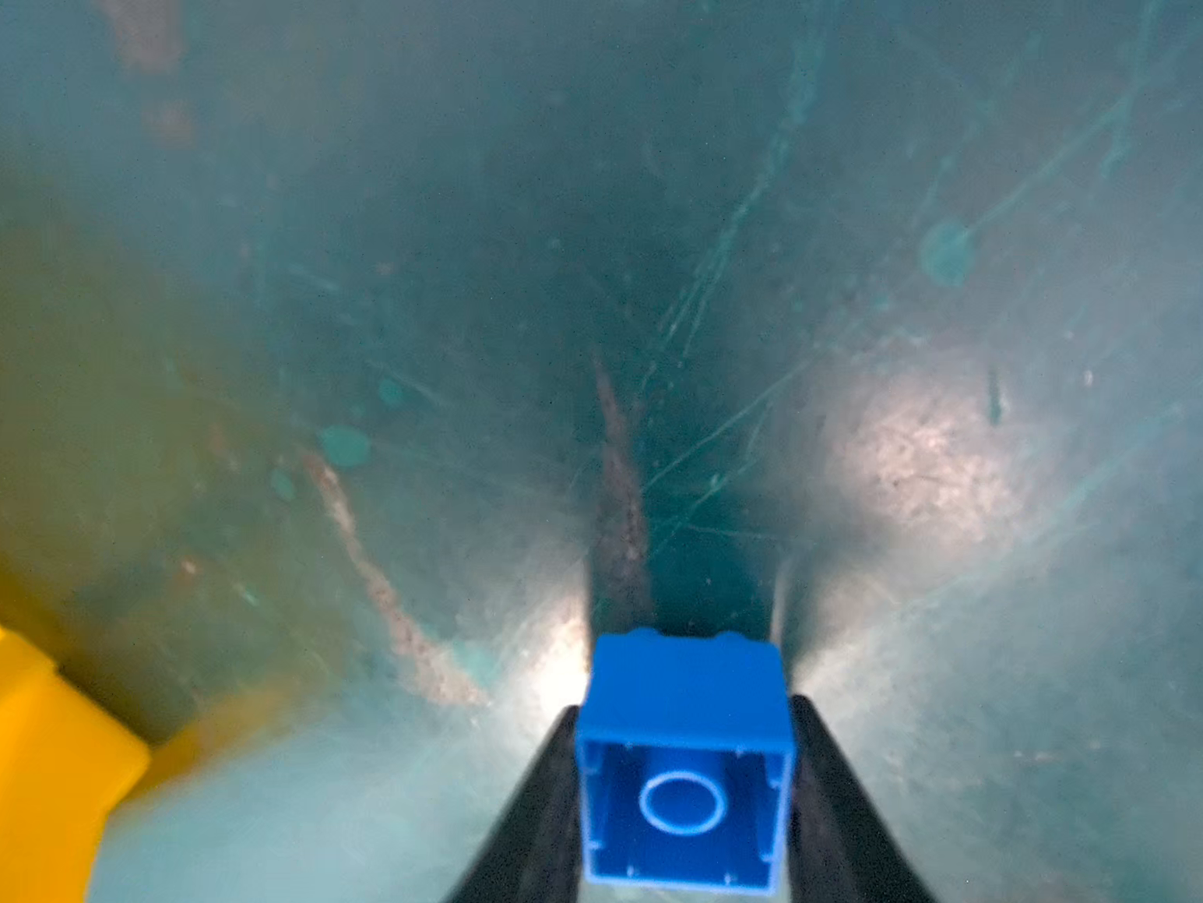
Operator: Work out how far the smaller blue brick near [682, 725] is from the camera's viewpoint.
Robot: approximately 7.8 cm
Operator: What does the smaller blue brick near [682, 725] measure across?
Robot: approximately 3.2 cm
